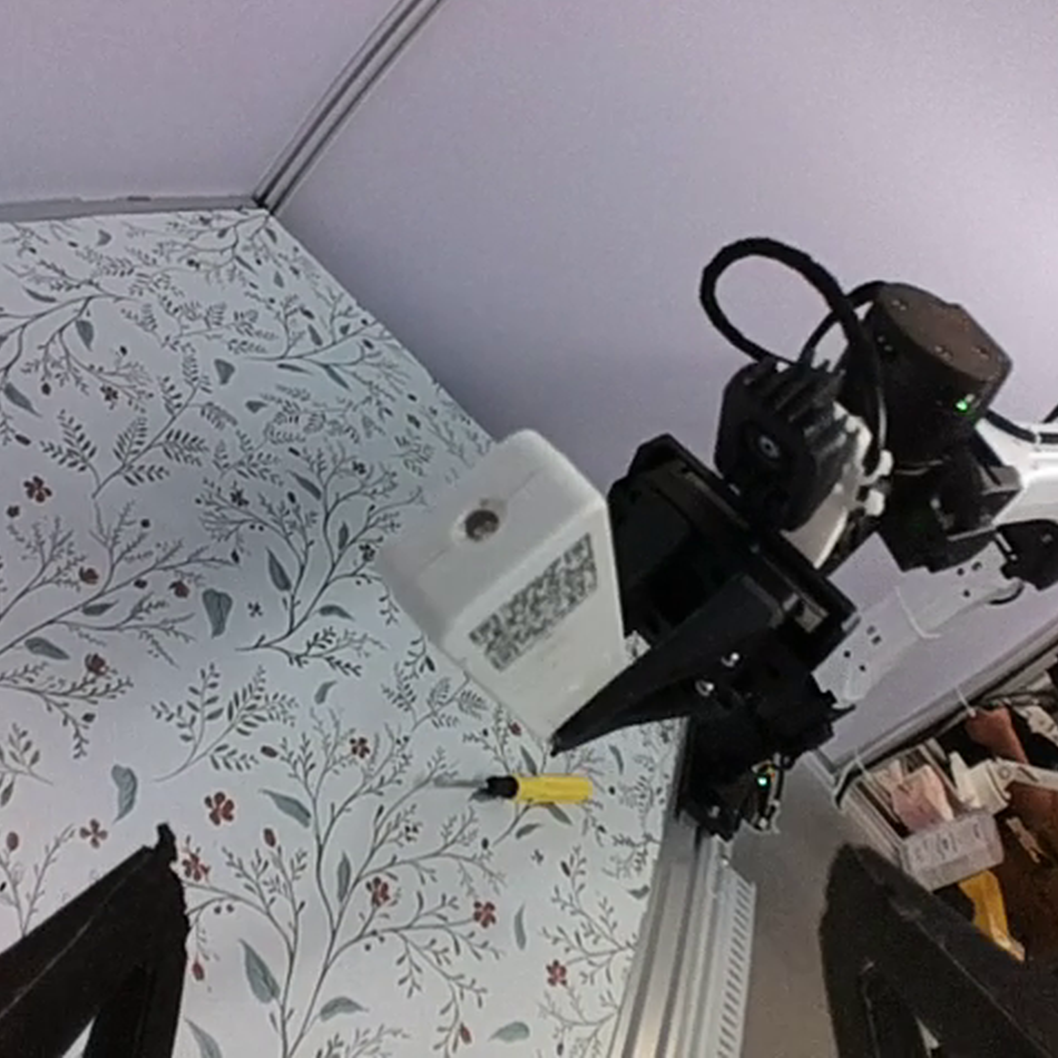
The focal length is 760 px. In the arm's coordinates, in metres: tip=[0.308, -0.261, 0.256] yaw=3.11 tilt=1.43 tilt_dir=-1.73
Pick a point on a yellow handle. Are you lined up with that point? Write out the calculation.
Yellow handle: at (535, 789)
Where the gripper would land if lowered straight down: (66, 1053)
Gap right in the image: about 0.235 m
Gap up in the image: about 0.236 m
Image right, in the arm's axes = (cos(yaw), sin(yaw)) = (cos(3.11), sin(3.11)) = (-1.000, 0.032)
Image up, in the arm's axes = (-sin(yaw), cos(yaw)) = (-0.032, -1.000)
Move = gap right * image right + gap up * image up = 0.235 * (-1.000, 0.032) + 0.236 * (-0.032, -1.000) = (-0.243, -0.228) m
New position = tip + move = (0.308, -0.261) + (-0.243, -0.228) = (0.065, -0.489) m
Length of the move = sqrt((-0.243)^2 + (-0.228)^2) = 0.333 m
Lined up (within 0.02 m)? 0.333 >= 0.02, so no
